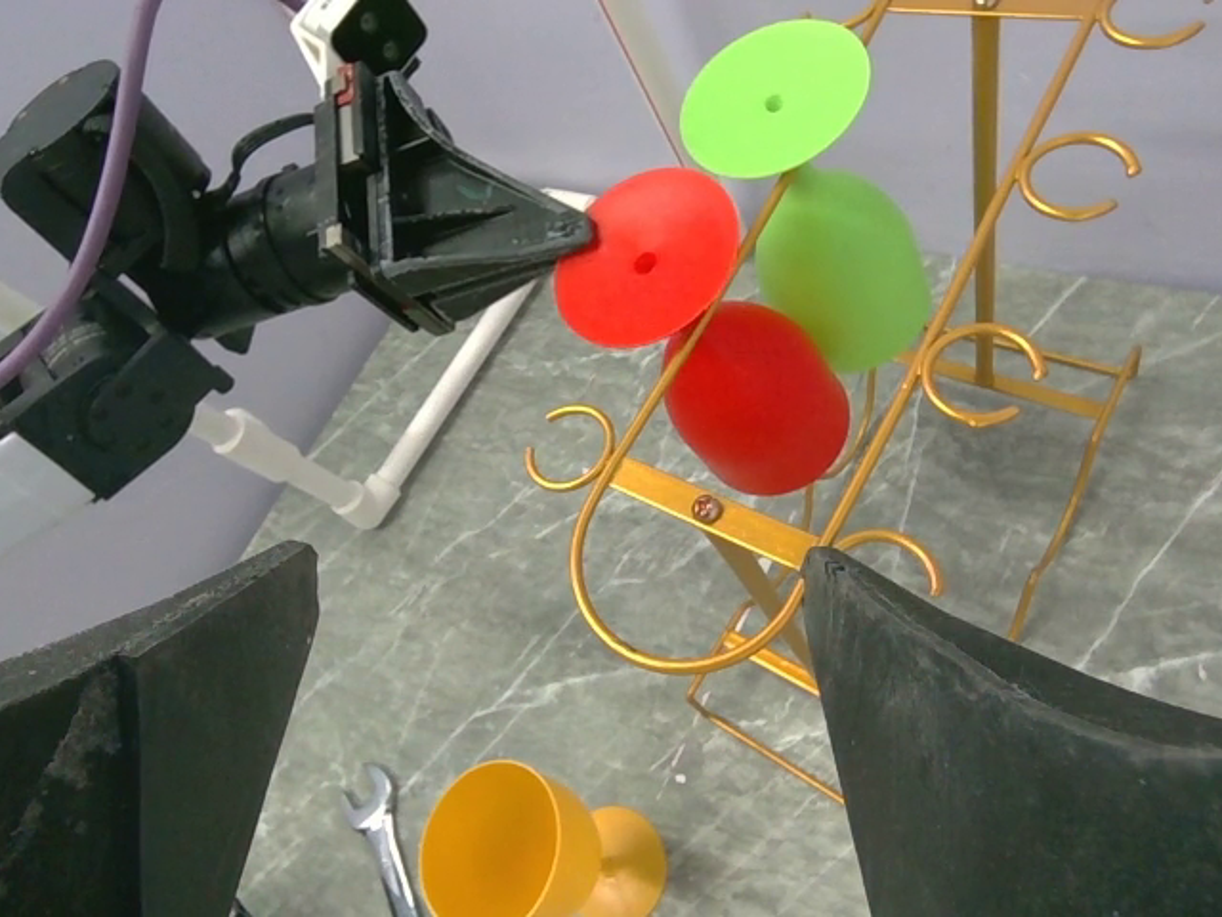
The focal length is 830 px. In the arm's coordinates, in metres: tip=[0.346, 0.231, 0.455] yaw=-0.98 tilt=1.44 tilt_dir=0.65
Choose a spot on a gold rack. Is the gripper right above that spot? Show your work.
Gold rack: pixel (749, 535)
Where the gripper would land: (896, 840)
Offset right in the image ≈ 0.010 m (measured in the arm's xy plane; from this camera angle, the point appears left of the landing spot)
Offset up in the image ≈ 0.051 m
Image right, in the arm's axes = (cos(yaw), sin(yaw)) = (cos(-0.98), sin(-0.98)) = (0.557, -0.830)
Image up, in the arm's axes = (-sin(yaw), cos(yaw)) = (0.830, 0.557)
Move = offset right × image right + offset up × image up = 0.010 × (0.557, -0.830) + 0.051 × (0.830, 0.557) = (0.048, 0.020) m
Target = tip + move = (0.346, 0.231) + (0.048, 0.020) = (0.394, 0.251) m
Length of the move = √(0.048² + 0.020²) = 0.052 m
Lined up (within 0.02 m)? 0.052 ≥ 0.02, so no
